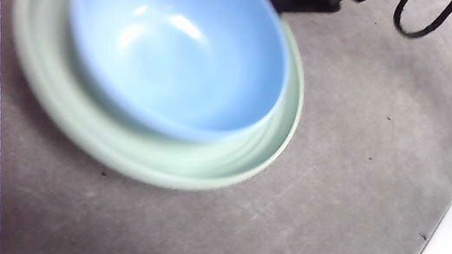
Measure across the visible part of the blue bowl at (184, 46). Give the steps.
True size ≈ 16.1 cm
Opposite edges: (78, 55), (286, 55)
Size in pixels = 286 - 78 = 208 px
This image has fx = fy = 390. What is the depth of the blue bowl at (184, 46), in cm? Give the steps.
Depth = focal length × true size / size in pixels = 390 × 16.1 / 208 = 30.2 cm
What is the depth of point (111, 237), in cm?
30.6
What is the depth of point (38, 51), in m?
0.265
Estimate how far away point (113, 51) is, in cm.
31.0
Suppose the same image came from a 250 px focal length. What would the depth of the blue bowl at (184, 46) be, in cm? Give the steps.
Depth = focal length × true size / size in pixels = 250 × 16.1 / 208 = 19.4 cm
